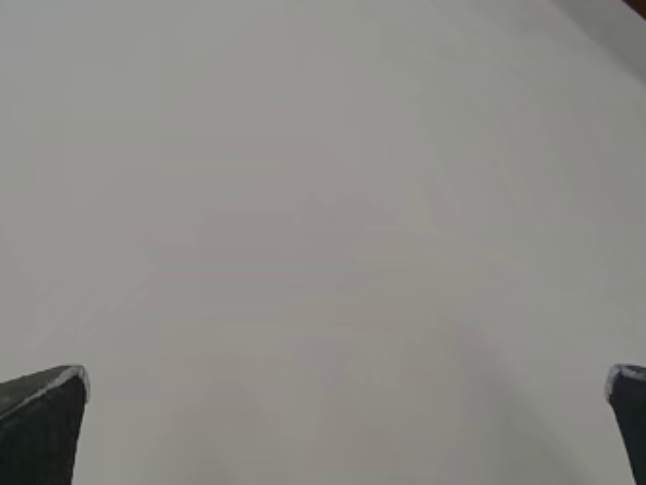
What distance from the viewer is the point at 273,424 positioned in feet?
0.594

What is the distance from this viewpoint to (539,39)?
0.878ft

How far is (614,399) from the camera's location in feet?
0.329

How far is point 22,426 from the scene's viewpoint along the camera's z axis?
0.073m

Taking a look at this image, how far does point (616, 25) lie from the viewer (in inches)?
10.59

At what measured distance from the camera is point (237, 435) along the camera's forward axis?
17.9 cm

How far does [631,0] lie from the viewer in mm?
267

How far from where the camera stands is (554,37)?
0.268 metres
